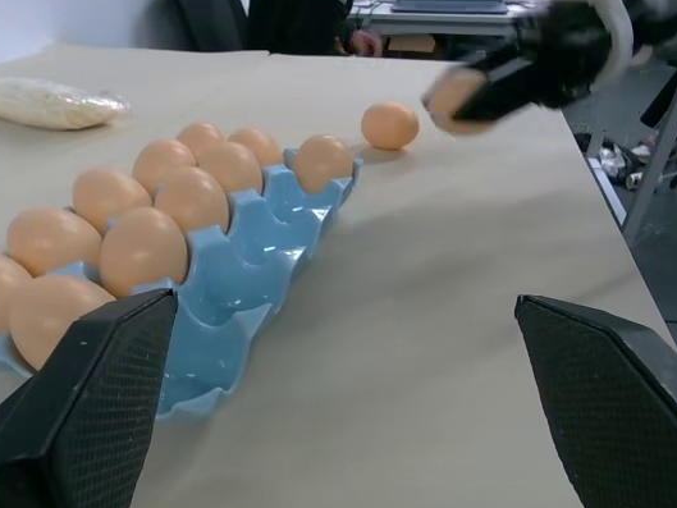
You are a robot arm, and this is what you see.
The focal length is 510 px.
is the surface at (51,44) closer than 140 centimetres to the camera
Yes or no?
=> Yes.
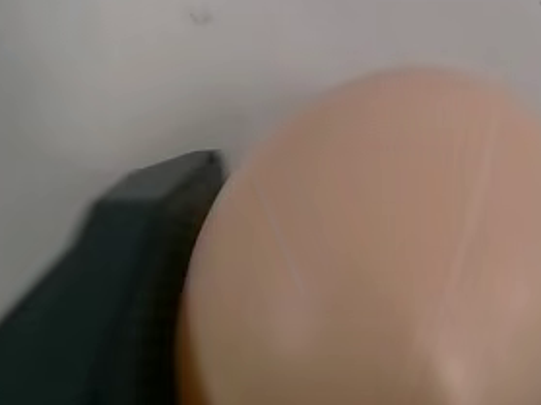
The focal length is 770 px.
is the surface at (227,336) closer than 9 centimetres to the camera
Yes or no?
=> Yes.
